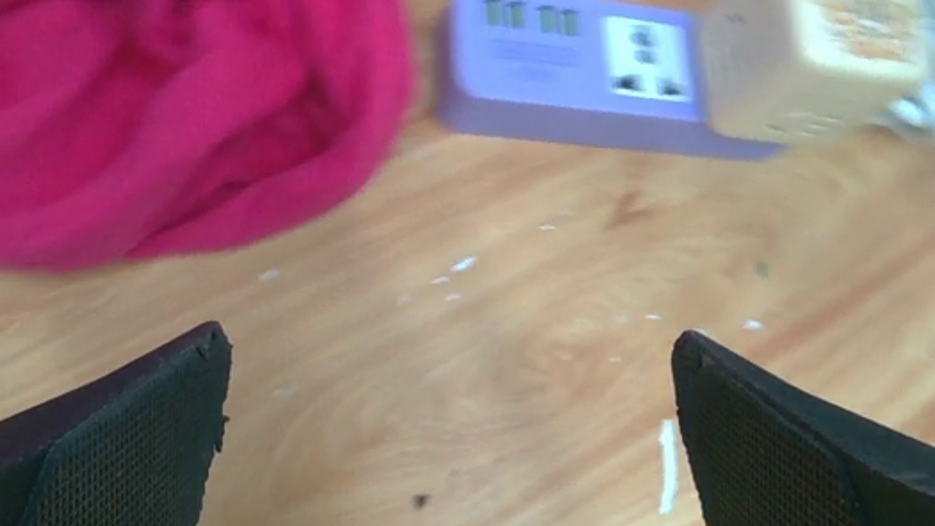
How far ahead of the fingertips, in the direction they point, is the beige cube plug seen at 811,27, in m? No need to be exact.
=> I'd say 0.13 meters.
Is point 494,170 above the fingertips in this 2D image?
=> Yes.
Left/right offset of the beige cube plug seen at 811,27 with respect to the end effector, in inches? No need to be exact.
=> 5 inches to the right.
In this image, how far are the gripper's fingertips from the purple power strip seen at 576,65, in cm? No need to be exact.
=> approx 17 centimeters
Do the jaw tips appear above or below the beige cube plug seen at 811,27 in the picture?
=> In the picture, the jaw tips are below the beige cube plug seen at 811,27.
